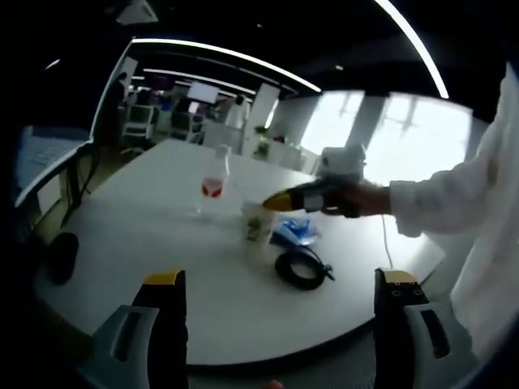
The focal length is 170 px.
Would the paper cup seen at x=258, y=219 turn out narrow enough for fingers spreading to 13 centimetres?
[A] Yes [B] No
[A] Yes
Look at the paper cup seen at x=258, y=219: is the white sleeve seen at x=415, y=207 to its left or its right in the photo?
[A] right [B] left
[A] right
